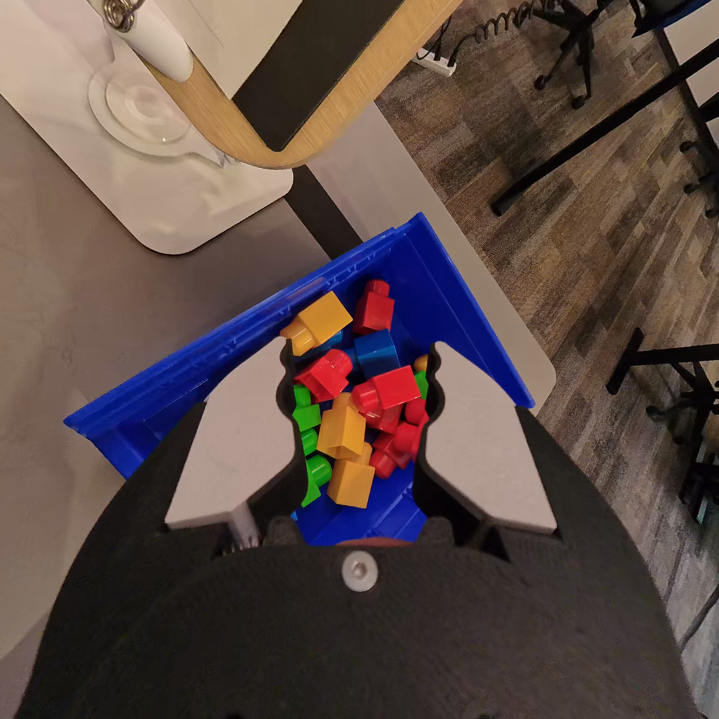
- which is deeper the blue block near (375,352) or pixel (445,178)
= pixel (445,178)
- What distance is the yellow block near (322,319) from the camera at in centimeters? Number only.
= 25.3
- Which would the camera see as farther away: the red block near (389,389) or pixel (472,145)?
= pixel (472,145)
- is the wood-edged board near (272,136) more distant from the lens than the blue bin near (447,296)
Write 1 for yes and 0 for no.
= 0
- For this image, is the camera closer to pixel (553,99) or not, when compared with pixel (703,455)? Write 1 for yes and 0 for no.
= 1
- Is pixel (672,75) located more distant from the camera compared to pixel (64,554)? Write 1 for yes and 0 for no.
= 1
